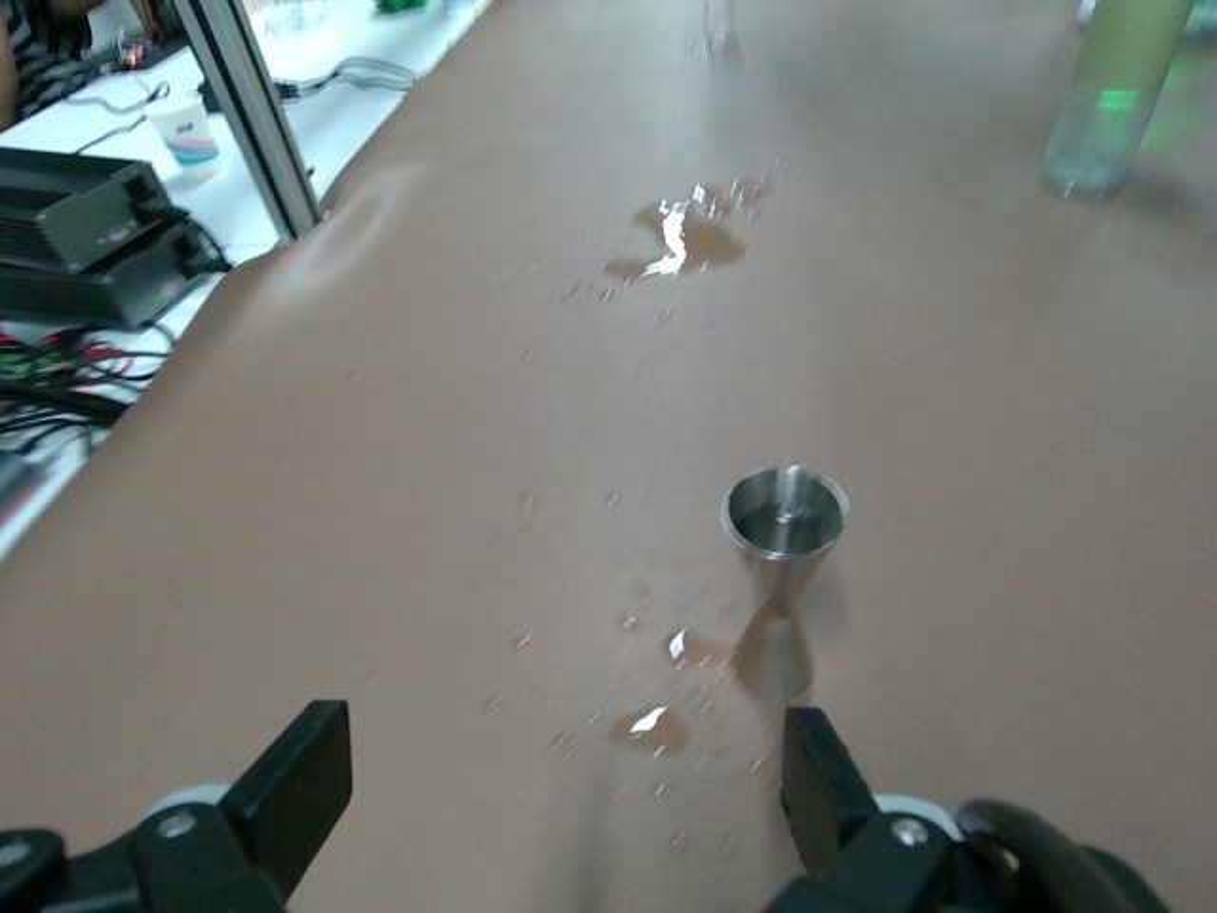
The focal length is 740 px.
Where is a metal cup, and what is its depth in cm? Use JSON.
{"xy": [788, 512], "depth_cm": 31.0}
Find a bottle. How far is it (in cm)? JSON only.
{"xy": [1134, 37], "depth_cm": 59.0}
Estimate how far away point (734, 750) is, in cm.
34.5
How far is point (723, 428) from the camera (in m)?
0.500
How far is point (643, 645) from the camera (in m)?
0.388
